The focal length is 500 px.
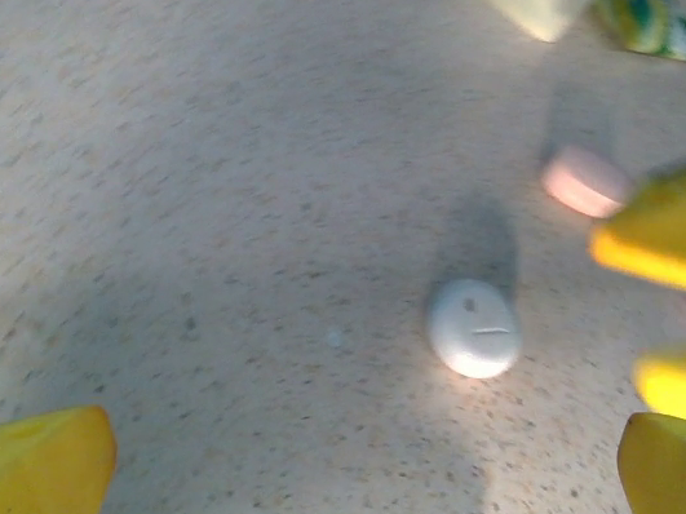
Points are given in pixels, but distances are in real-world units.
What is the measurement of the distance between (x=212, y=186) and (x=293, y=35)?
13.3 cm

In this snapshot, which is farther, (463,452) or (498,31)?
(498,31)

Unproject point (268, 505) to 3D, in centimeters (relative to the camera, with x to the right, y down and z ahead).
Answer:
(-2.9, 9.5, 19.2)

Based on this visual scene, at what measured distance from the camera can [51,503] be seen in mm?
76

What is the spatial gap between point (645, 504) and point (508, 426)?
0.560 feet

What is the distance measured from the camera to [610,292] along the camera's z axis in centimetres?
31.1

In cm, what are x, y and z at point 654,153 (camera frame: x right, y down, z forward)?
(25.9, -8.7, 40.7)

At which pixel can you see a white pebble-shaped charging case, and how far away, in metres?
(476, 328), 0.237 metres

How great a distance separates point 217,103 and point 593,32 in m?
0.389

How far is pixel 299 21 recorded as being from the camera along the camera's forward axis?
329mm

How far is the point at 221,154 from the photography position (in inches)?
10.21

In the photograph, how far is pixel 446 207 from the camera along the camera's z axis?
29.6 cm

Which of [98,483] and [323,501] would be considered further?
[323,501]

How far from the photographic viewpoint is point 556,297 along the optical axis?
0.293 meters

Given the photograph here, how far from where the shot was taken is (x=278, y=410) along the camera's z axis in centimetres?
21.0

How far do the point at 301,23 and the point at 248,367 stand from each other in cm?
23.0

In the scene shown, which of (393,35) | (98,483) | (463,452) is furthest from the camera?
(393,35)

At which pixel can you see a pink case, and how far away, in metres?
(584,180), 0.316 metres

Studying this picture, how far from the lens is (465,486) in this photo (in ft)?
0.727
